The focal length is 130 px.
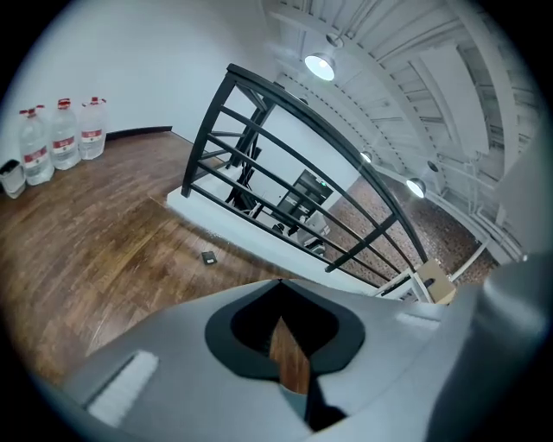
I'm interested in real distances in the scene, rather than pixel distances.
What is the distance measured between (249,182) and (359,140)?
4.945 meters

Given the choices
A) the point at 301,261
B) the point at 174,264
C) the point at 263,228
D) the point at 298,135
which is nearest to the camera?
the point at 174,264

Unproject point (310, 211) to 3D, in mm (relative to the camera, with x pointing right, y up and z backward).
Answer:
(1925, 391, -7251)

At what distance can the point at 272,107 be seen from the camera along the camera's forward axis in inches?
52.97

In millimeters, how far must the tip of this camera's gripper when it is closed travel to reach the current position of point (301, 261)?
1078

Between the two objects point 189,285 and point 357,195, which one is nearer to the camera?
point 189,285

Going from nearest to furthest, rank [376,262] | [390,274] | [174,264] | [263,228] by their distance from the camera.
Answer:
[174,264], [263,228], [390,274], [376,262]

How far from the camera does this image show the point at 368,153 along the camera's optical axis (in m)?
3.884

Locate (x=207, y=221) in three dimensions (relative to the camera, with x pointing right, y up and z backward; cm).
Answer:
(-50.5, -2.6, -88.7)

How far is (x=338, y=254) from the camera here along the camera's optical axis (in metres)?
4.835

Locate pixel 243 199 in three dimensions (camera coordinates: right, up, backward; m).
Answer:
(-1.136, 0.614, -4.303)

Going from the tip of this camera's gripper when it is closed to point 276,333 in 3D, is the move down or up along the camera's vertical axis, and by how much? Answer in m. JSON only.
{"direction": "down", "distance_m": 0.643}

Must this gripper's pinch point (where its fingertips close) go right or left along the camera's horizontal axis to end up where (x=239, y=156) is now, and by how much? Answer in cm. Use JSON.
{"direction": "left", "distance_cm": 21.7}

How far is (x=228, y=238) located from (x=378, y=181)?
1.115 m

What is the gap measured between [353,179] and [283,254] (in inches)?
243.66

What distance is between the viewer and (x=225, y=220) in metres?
0.941

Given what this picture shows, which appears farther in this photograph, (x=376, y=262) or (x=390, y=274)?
(x=376, y=262)

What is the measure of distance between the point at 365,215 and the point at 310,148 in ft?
15.385

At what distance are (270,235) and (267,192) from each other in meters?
4.954

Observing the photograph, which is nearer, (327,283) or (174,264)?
(174,264)

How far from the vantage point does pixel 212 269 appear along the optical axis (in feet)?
2.339

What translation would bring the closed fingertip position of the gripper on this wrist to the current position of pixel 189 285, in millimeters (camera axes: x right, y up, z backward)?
(-471, -306, -460)

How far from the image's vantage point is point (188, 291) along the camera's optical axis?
0.546m

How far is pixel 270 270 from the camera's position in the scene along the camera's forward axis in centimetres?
97.9

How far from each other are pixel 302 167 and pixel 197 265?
214.19 inches

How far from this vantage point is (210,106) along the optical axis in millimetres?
534

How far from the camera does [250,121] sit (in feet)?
1.917
